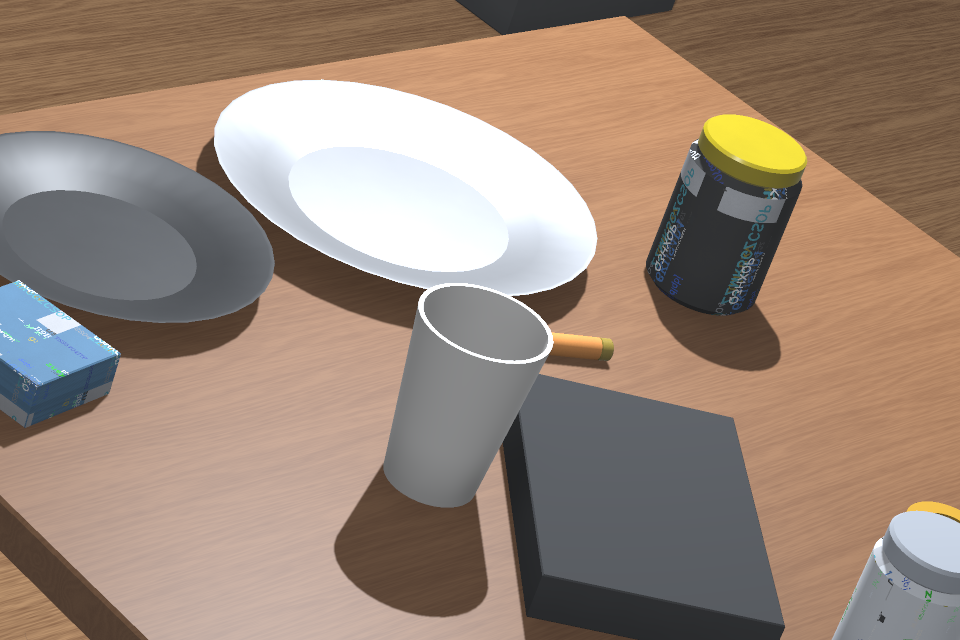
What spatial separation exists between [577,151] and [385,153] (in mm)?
170

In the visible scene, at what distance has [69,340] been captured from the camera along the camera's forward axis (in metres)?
1.832

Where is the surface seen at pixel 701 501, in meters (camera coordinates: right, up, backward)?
(0.131, -0.107, -1.893)

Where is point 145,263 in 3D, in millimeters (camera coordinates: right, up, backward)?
(-207, 35, -1980)

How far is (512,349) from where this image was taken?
73.41 inches

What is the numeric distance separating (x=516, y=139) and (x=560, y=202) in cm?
11.7

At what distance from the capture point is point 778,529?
1.953m

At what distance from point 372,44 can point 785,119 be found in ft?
2.025

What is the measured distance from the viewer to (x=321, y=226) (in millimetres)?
2088

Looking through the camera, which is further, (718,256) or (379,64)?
(379,64)

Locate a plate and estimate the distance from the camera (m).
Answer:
(404, 187), 2.168 m

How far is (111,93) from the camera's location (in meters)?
3.975

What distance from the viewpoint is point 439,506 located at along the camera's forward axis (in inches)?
73.17

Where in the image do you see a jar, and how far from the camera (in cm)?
(727, 215), 211.2 cm

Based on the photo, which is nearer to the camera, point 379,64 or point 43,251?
point 43,251

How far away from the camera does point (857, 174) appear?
444.1 centimetres

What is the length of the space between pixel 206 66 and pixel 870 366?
2.076 metres

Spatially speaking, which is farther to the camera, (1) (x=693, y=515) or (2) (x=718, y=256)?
(2) (x=718, y=256)

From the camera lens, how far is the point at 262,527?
1.787 metres
